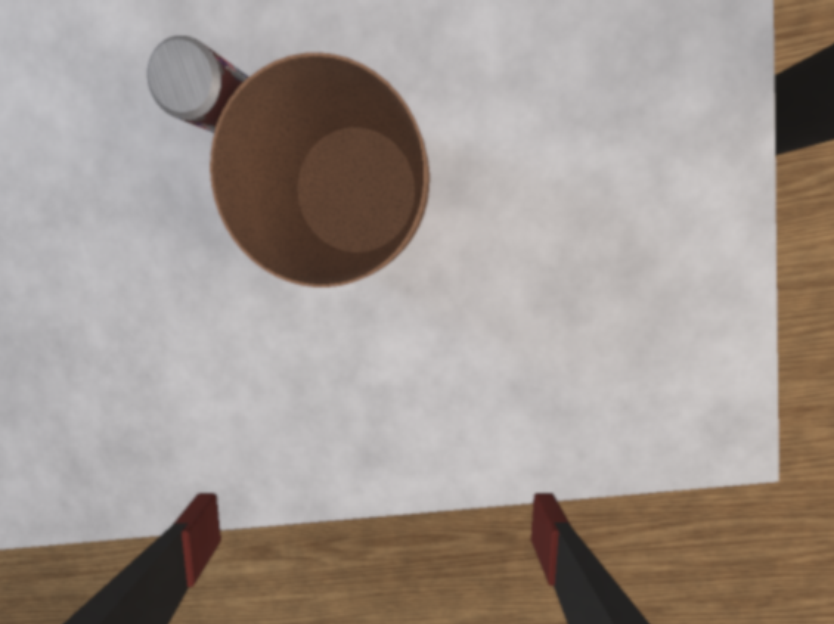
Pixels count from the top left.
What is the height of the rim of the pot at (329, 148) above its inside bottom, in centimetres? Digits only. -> 12.4
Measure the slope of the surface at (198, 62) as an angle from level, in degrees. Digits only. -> 1
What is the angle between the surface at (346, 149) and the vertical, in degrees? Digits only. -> 90
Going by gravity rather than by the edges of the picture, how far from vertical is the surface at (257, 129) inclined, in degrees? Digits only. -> 6
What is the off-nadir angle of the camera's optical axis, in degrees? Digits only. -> 10
